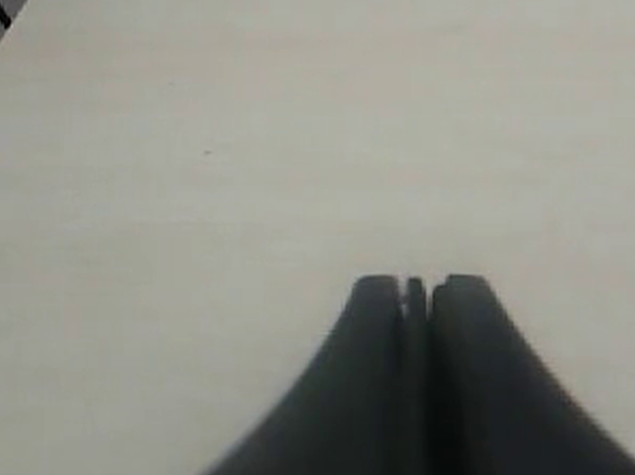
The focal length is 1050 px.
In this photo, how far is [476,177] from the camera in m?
0.460

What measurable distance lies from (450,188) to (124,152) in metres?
0.155

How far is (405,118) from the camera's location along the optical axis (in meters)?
0.502

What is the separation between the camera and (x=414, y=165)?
471mm

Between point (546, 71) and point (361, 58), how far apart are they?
0.098 m

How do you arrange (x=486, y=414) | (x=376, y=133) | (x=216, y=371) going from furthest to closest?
(x=376, y=133) > (x=216, y=371) > (x=486, y=414)

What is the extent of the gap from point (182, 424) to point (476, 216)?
0.150 metres

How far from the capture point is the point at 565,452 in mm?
85

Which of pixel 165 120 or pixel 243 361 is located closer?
pixel 243 361

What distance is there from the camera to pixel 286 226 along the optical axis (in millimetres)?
446

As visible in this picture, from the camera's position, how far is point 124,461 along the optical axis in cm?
35.6

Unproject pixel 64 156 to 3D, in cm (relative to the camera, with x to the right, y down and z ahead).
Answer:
(-11.6, -3.8, 50.1)

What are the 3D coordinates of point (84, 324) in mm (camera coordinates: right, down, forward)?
(-86, 32, 412)

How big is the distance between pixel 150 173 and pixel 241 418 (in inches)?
6.22

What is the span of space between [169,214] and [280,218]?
48mm

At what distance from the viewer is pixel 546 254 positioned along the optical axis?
16.28 inches

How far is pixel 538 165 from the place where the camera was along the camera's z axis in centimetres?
46.2

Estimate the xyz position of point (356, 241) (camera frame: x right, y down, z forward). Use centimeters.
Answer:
(1.6, 0.2, 43.3)

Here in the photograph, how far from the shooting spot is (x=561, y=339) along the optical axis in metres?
0.374

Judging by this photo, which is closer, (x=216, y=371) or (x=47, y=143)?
(x=216, y=371)

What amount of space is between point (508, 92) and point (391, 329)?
426 millimetres

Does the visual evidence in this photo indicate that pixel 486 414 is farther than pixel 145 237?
No

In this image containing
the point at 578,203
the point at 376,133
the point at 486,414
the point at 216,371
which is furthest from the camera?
the point at 376,133
